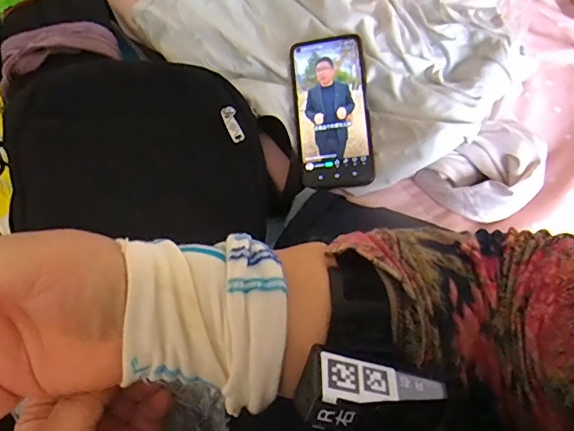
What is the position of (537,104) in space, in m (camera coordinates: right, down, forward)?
(0.292, -0.129, 0.537)

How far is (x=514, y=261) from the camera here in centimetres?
26.0

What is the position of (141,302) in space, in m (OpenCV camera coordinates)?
(-0.070, 0.042, 0.219)

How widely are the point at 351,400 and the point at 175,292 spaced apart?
9.8 centimetres

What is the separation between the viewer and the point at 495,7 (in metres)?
0.542

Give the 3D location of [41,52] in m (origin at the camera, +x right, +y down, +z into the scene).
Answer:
(-0.248, -0.164, 0.458)

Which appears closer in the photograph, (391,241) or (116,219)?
(391,241)

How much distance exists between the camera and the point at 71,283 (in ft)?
0.657

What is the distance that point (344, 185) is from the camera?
1.569ft

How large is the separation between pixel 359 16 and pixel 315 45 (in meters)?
0.054

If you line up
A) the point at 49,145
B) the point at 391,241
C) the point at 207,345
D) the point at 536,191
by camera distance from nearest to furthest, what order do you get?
the point at 207,345 → the point at 391,241 → the point at 49,145 → the point at 536,191

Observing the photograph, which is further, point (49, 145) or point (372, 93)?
point (372, 93)

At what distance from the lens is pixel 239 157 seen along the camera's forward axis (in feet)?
1.497

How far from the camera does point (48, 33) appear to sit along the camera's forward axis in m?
0.468

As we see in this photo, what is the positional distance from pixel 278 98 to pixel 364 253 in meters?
0.284

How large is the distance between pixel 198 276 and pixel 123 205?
0.219m

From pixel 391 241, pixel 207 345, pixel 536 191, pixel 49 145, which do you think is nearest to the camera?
pixel 207 345

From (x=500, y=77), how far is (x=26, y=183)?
0.457 meters

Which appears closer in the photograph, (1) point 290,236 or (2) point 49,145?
(2) point 49,145

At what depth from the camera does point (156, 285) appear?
225mm

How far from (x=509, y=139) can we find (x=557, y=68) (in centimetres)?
16.7

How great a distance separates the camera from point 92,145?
1.366 feet

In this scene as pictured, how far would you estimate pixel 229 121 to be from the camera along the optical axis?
453mm
